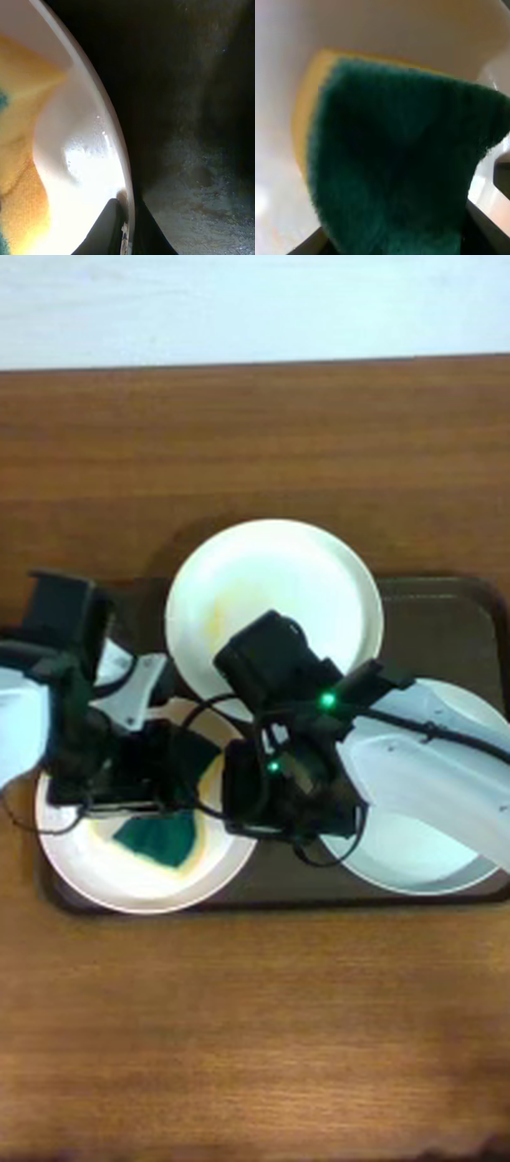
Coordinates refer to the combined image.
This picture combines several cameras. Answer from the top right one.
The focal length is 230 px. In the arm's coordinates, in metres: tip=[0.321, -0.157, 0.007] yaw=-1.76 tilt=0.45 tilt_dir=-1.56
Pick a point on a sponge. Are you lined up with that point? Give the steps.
Sponge: at (394, 156)
Spot straight below the gripper: (407, 209)
Error right in the image ≈ -0.012 m
Error up in the image ≈ 0.036 m
Image right, in the arm's axes = (cos(yaw), sin(yaw)) = (cos(-1.76), sin(-1.76)) = (-0.188, -0.982)
Image up, in the arm's axes = (-sin(yaw), cos(yaw)) = (0.982, -0.188)
Move = error right × image right + error up × image up = -0.012 × (-0.188, -0.982) + 0.036 × (0.982, -0.188) = (0.038, 0.005) m
New position = tip + move = (0.321, -0.157) + (0.038, 0.005) = (0.359, -0.152) m
Length of the move = √(0.038² + 0.005²) = 0.038 m
Lined up (within 0.02 m)? 0.038 ≥ 0.02, so no
